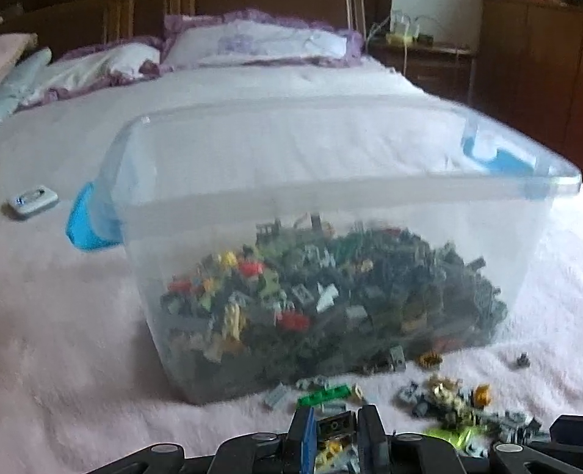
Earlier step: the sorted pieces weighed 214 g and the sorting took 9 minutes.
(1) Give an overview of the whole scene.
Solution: A clear plastic tub partly filled with small mixed building pieces sits on a pale pink bed cover. More loose pieces lie in front of it, and a small pale device rests off to the left. Pillows with purple trim and wooden furniture are in the background.
(2) Please verify whether the lens is less than 140 mm from the scattered small plastic building bricks at 452,415.
Solution: No.
(3) Work out how far the point at 527,293 is from the camera's viewpoint. Measure in millimetres.
Solution: 354
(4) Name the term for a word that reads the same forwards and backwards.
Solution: Palindrome
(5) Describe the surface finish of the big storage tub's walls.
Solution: Smooth, see-through plastic
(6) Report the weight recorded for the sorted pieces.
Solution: 214 g
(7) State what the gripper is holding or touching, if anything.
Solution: Dark parts show at the bottom edge near some loose pieces, but it isn't clear that anything is being held.
(8) Depth to the pink fuzzy blanket at 24,379, please. Measure in millimetres.
Solution: 277
